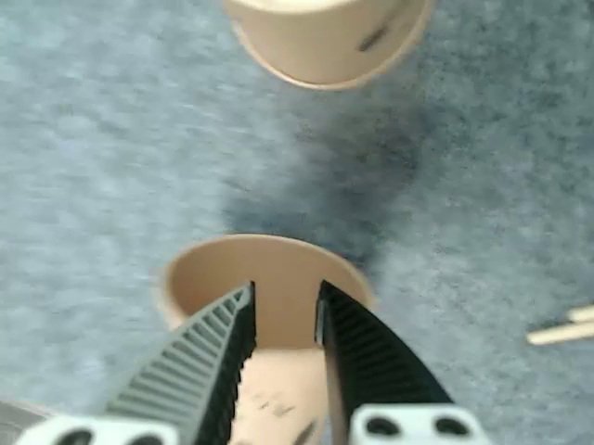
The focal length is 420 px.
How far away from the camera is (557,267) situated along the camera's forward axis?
0.591 ft

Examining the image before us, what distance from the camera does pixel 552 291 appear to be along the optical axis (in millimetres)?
185

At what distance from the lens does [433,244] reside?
18.2 cm

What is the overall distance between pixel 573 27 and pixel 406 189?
0.270 feet

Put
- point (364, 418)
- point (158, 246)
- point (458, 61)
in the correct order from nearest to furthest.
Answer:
point (364, 418) < point (458, 61) < point (158, 246)

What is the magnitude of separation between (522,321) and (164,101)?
19.5cm

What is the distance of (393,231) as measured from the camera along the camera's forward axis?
18.3cm

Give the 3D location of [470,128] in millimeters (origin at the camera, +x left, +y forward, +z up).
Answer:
(-72, 168, 36)

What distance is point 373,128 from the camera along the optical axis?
17.2 cm

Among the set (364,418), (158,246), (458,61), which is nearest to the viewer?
(364,418)

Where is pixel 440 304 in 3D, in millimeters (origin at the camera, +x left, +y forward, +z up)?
(-69, 192, -39)

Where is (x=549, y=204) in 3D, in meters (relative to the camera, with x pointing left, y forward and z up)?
(-0.106, 0.172, 0.006)

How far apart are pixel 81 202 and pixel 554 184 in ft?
0.733

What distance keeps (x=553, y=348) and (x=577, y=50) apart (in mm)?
130

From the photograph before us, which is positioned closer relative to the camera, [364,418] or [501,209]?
[364,418]

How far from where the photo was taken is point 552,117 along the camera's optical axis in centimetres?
16.2

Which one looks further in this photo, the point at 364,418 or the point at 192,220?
the point at 192,220

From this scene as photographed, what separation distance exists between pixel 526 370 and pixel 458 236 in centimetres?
8.0

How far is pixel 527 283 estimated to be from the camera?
0.184 meters

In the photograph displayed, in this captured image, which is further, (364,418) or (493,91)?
(493,91)

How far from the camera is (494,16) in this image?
0.505 ft

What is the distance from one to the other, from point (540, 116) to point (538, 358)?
0.370ft

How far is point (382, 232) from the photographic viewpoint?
0.184 meters
